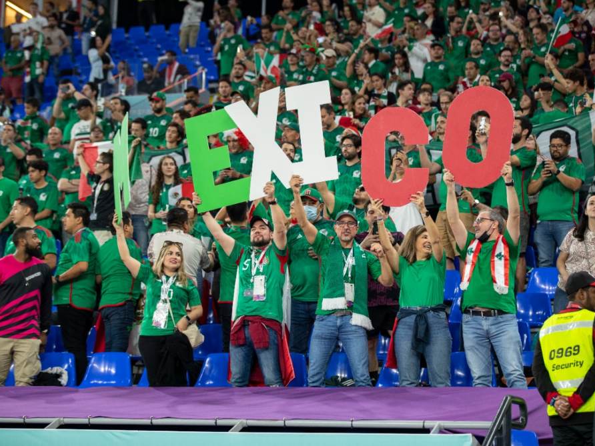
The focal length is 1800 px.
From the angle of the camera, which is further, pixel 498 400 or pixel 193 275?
pixel 193 275

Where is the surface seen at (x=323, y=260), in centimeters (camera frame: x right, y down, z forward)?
(21, 31, 1494)

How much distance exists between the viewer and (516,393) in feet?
39.8

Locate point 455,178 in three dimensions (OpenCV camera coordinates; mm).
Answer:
(1236, -349, 14016)

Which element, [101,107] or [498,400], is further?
[101,107]

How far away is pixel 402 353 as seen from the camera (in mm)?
13652

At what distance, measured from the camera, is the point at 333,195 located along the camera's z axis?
691 inches

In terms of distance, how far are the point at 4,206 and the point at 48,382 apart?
21.7 feet

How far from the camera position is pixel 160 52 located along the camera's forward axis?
41.6 meters

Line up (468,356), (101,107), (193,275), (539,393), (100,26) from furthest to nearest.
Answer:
1. (100,26)
2. (101,107)
3. (193,275)
4. (468,356)
5. (539,393)

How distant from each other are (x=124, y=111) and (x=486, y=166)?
44.4ft

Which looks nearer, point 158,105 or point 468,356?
point 468,356

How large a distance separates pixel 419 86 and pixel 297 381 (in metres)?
11.7

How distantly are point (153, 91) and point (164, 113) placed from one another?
9.06 meters

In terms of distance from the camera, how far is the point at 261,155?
15260 mm

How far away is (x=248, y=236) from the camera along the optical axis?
16.6 metres

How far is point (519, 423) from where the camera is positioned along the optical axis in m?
10.7

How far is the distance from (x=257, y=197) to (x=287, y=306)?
0.95 metres

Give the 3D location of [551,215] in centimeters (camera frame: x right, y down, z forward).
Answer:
(250, -7, 1772)

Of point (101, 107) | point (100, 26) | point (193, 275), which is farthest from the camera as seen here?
point (100, 26)

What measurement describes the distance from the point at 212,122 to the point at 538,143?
5.50m

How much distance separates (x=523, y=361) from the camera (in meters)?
14.5

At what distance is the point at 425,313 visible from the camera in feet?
44.9
